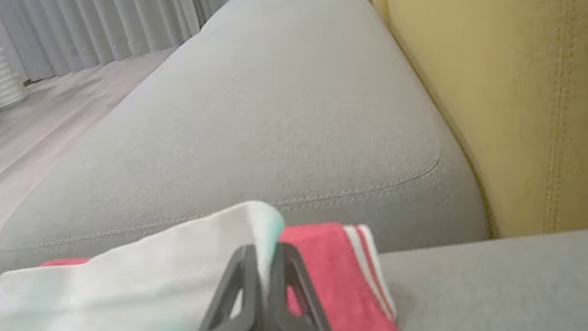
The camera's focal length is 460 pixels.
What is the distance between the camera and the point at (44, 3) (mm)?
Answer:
3549 mm.
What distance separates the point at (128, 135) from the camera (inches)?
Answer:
24.9 in.
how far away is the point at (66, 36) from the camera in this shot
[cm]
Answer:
364.6 cm.
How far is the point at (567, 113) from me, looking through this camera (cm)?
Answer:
34.5 cm.
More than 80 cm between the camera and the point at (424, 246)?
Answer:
No.
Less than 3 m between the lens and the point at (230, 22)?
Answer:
Yes.
